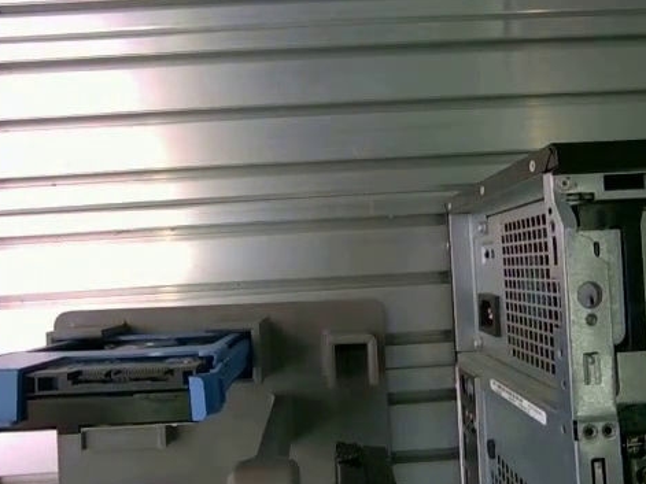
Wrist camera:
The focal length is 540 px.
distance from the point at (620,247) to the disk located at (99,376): 203 millimetres
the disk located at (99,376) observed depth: 210 millimetres
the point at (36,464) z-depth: 357 millimetres
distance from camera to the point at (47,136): 371 millimetres
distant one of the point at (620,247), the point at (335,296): the point at (335,296)
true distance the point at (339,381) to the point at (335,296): 56 millimetres
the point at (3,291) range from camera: 365 millimetres
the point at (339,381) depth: 357 millimetres
